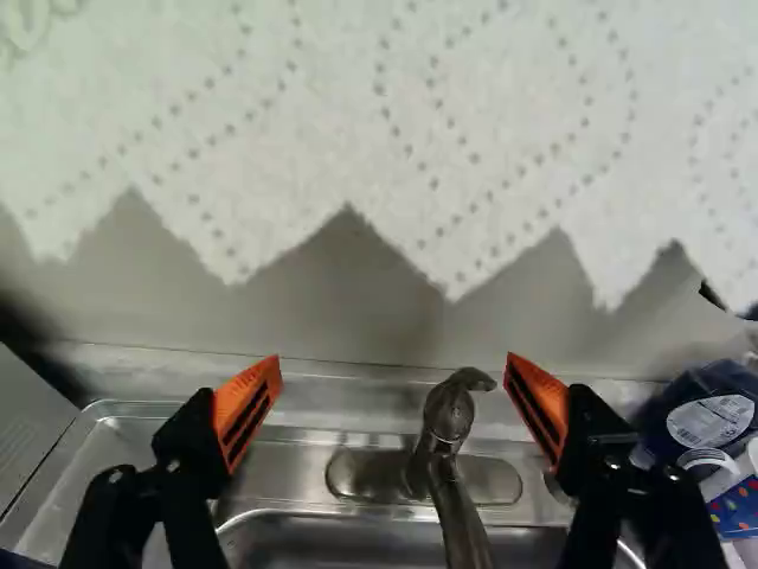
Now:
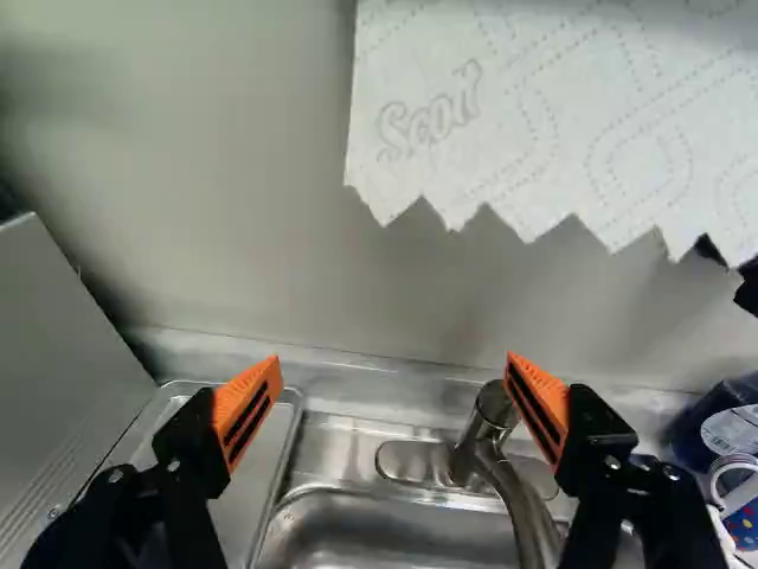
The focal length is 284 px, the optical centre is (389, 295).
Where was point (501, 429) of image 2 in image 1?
[449, 442]
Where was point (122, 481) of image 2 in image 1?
on the gripper
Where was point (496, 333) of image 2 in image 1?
[451, 332]
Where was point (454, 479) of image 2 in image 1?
[412, 490]
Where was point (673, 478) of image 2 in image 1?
on the gripper
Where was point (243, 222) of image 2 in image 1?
[140, 218]
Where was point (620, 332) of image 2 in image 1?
[580, 325]
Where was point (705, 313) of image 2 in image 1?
[668, 301]
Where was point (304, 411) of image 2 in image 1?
hidden
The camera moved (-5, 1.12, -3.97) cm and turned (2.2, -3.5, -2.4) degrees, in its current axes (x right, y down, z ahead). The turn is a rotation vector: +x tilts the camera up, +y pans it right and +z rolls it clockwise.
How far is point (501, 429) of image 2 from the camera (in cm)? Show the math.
Match in image 1: (449, 442)
Lens distortion: small
Corrected for the turn = (449, 442) rotated by (-2.2, 3.5, 2.4) degrees = (462, 461)
Parallax in x = 462 - 501 = -39 px
Pixels from centre = 462 - 389 = 73 px
Depth = (focal length * move right - pixels from centre * move ahead) / parallax = (284 * (-5) - 73 * (-3.97)) / (-39) = (-1420 - (-289.81)) / (-39) = -1130.19 / (-39) = 29.0 cm
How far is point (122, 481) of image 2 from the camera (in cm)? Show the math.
Match in image 1: it moves with the camera, so can't triangulate
Estimated depth ≈ 9.8 cm
